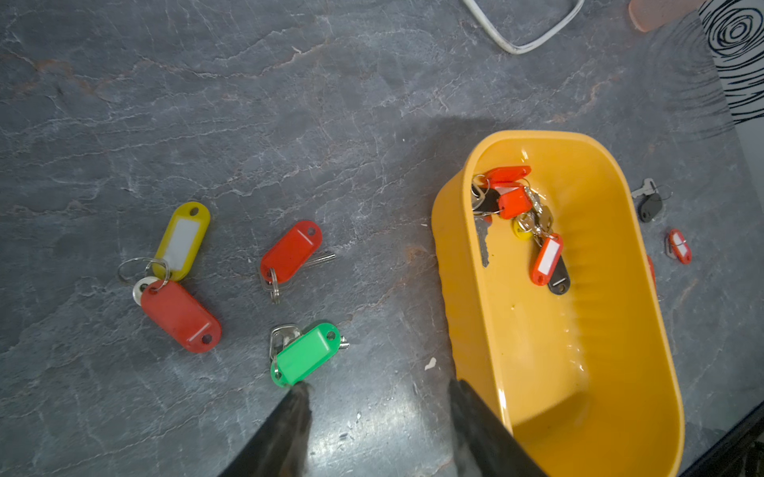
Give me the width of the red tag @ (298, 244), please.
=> 2.2 centimetres
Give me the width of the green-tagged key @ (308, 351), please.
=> 2.4 centimetres
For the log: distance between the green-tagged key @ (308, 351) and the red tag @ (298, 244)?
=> 6.9 centimetres
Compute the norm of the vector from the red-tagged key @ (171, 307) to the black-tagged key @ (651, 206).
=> 50.0 centimetres
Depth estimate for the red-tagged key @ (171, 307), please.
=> 15.6 centimetres
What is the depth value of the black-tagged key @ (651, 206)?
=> 33.3 centimetres
